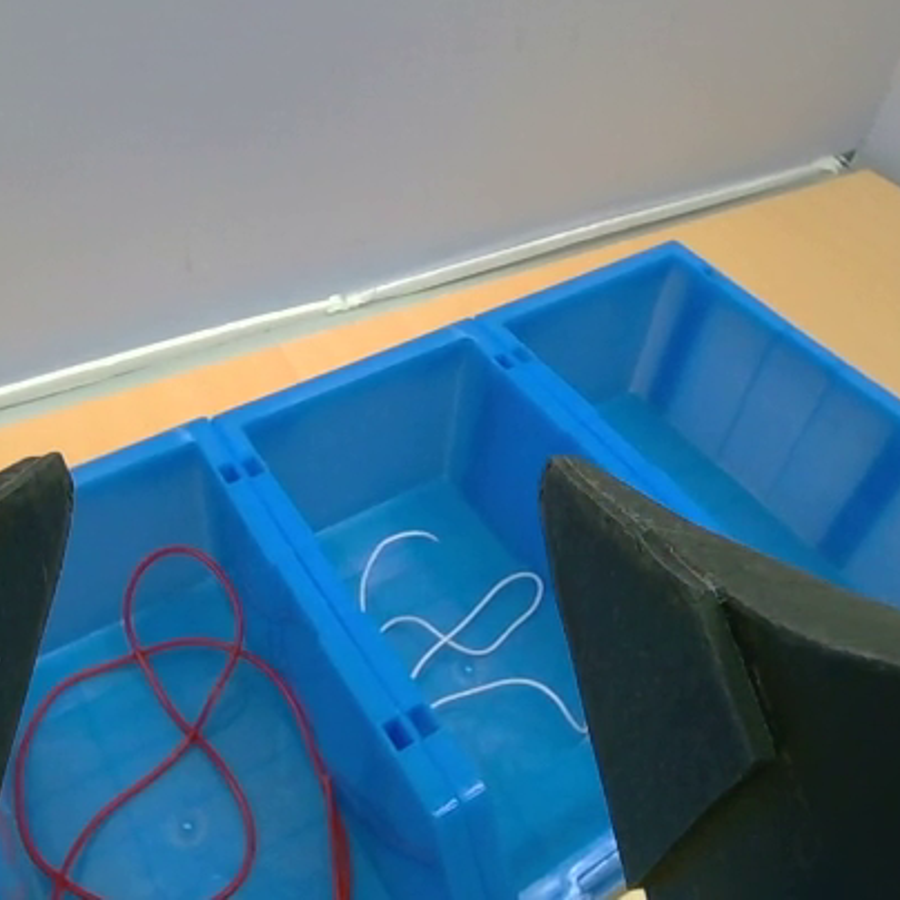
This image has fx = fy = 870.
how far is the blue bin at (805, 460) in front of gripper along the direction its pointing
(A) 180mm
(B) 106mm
(A) 180mm

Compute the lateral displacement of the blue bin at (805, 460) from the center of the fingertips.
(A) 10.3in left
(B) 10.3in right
(B) 10.3in right

